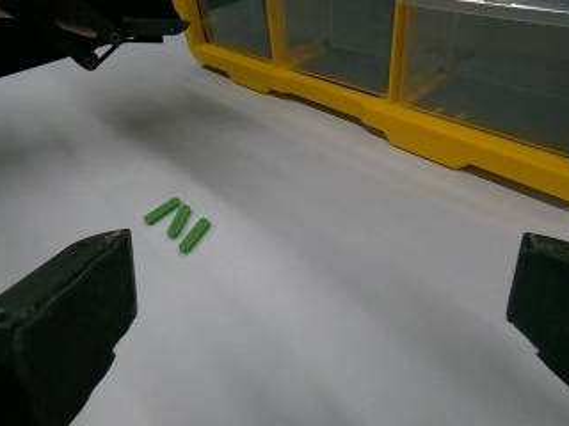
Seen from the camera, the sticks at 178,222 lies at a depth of 23.7cm.
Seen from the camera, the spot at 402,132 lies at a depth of 26.2cm.
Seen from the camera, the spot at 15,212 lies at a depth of 27.2cm.
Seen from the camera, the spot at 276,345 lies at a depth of 17.2cm.
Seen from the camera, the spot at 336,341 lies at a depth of 16.9cm.
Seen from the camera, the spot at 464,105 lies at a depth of 23.5cm.
